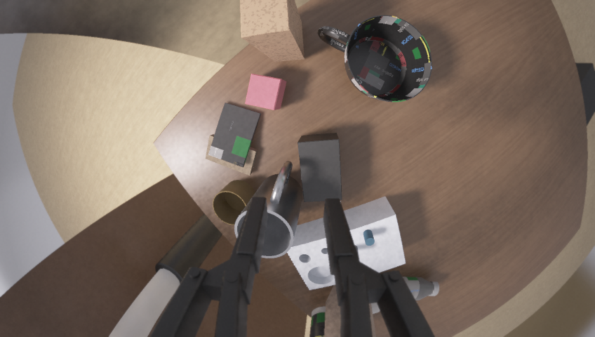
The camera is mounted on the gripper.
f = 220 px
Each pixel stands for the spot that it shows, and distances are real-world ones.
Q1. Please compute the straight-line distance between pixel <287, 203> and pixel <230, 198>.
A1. Around 13.1 cm

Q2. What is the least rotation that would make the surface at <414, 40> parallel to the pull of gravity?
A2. Around 2°

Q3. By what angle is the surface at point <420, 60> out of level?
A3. Around 87°

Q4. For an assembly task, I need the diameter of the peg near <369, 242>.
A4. Around 1.2 cm

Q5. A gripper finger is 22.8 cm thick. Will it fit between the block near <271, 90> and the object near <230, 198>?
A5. No

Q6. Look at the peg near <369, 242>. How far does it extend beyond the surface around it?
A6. Around 1.9 cm

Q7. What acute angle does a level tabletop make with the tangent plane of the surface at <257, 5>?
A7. Around 0°

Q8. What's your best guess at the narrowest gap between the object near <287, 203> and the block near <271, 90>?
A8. Around 6.2 cm

